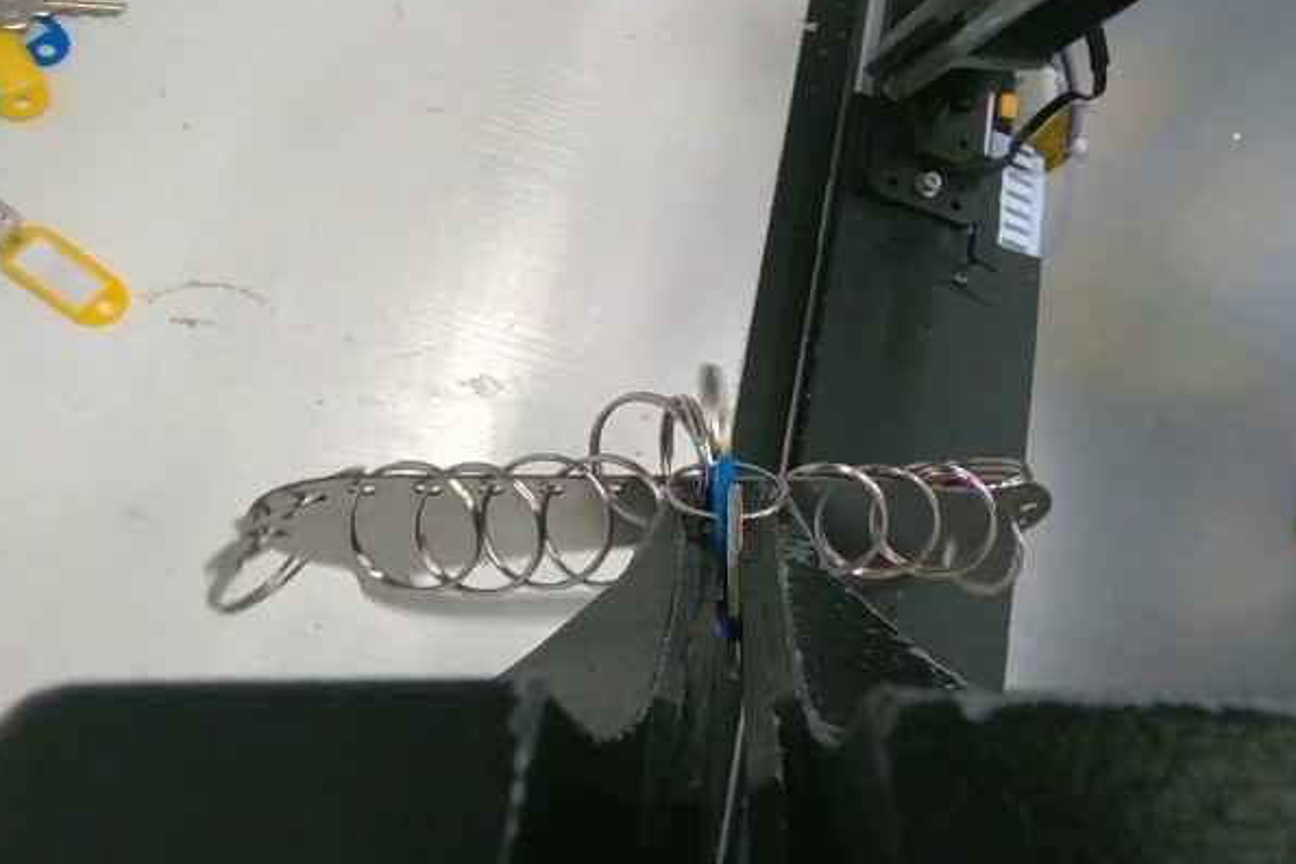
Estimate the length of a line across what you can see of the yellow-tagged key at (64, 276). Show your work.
Physical size ≈ 4.9 cm
Opposite edges: (10, 238), (120, 316)
Size in the image = √((120 - 10)² + (316 - 238)²) = 135 px
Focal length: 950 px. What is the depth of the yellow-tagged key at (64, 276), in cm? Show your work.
Distance = focal length × physical size / size in the image = 950 × 4.9 / 135 = 34.5 cm
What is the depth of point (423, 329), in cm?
41.1
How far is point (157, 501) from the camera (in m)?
0.360
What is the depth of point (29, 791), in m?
0.030
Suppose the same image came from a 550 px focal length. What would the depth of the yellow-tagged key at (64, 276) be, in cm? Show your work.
Distance = focal length × physical size / size in the image = 550 × 4.9 / 135 = 20.0 cm
